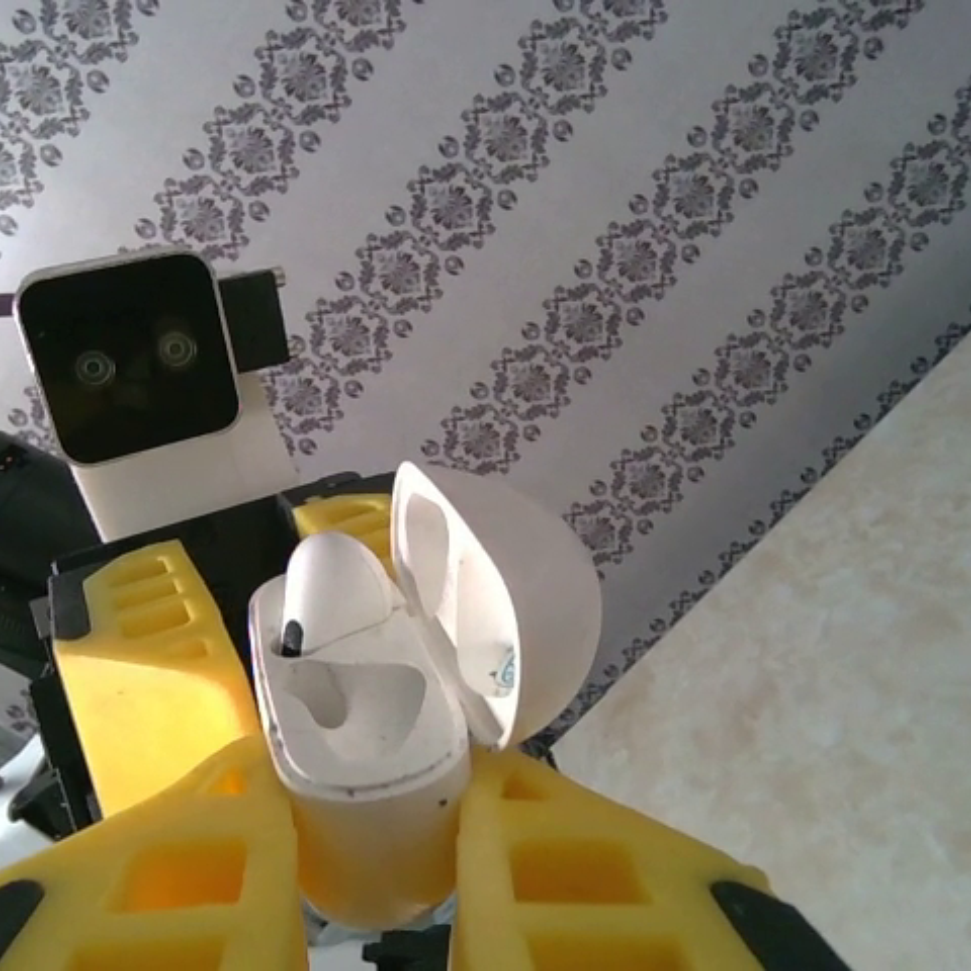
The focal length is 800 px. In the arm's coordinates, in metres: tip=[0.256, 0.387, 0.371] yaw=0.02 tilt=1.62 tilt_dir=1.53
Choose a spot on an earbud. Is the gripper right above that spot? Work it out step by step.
Earbud: at (338, 595)
Going straight down, the gripper lands at: (382, 794)
Error right in the picture ≈ 0.010 m, ignoring height (the point only appears left of the landing spot because of the viewpoint)
Error up in the picture ≈ 0.014 m
Picture right, in the arm's axes = (cos(yaw), sin(yaw)) = (cos(0.02), sin(0.02)) = (1.000, 0.020)
Picture up, in the arm's axes = (-sin(yaw), cos(yaw)) = (-0.020, 1.000)
Move = error right × picture right + error up × picture up = 0.010 × (1.000, 0.020) + 0.014 × (-0.020, 1.000) = (0.010, 0.014) m
Target = tip + move = (0.256, 0.387) + (0.010, 0.014) = (0.266, 0.401) m
Distance to move = √(0.010² + 0.014²) = 0.017 m
Lined up (within 0.02 m)? 0.017 < 0.02, so yes
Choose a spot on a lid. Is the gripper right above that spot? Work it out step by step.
Lid: at (494, 571)
Going straight down, the gripper lands at: (382, 794)
Error right in the picture ≈ 0.029 m
Error up in the picture ≈ 0.002 m
Picture right, in the arm's axes = (cos(yaw), sin(yaw)) = (cos(0.02), sin(0.02)) = (1.000, 0.020)
Picture up, in the arm's axes = (-sin(yaw), cos(yaw)) = (-0.020, 1.000)
Move = error right × picture right + error up × picture up = 0.029 × (1.000, 0.020) + 0.002 × (-0.020, 1.000) = (0.029, 0.003) m
Target = tip + move = (0.256, 0.387) + (0.029, 0.003) = (0.285, 0.390) m
Distance to move = √(0.029² + 0.003²) = 0.029 m
Lined up (within 0.02 m)? 0.029 ≥ 0.02, so no
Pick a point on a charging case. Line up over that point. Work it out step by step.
Charging case: at (468, 652)
Going straight down, the gripper lands at: (382, 794)
Error right in the picture ≈ 0.018 m
Error up in the picture ≈ 0.006 m
Picture right, in the arm's axes = (cos(yaw), sin(yaw)) = (cos(0.02), sin(0.02)) = (1.000, 0.020)
Picture up, in the arm's axes = (-sin(yaw), cos(yaw)) = (-0.020, 1.000)
Move = error right × picture right + error up × picture up = 0.018 × (1.000, 0.020) + 0.006 × (-0.020, 1.000) = (0.018, 0.006) m
Target = tip + move = (0.256, 0.387) + (0.018, 0.006) = (0.274, 0.393) m
Distance to move = √(0.018² + 0.006²) = 0.019 m
Lined up to begin with (within 0.02 m)? 0.019 < 0.02, so yes
